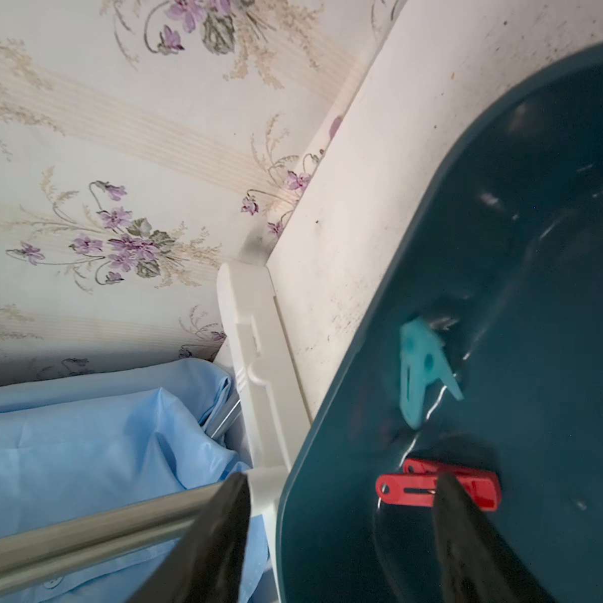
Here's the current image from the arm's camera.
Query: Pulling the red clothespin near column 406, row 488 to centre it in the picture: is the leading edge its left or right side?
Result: left
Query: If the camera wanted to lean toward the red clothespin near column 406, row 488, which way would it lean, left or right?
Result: right
